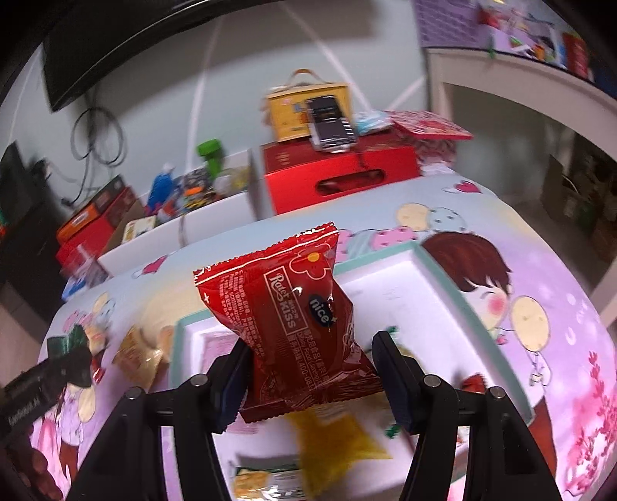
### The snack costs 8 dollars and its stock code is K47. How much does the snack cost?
8 dollars

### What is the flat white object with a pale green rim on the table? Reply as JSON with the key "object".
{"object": "tray"}

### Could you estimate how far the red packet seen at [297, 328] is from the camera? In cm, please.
9.6 centimeters

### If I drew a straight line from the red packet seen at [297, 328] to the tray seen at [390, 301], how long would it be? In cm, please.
17.2 centimeters

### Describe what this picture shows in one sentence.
A black gripper holds a shiny red packet over a white tray of other packets, on a table with a colourful cartoon cover and boxes along the back.

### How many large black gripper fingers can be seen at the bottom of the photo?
There are two large black gripper fingers.

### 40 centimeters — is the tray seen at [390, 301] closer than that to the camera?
yes

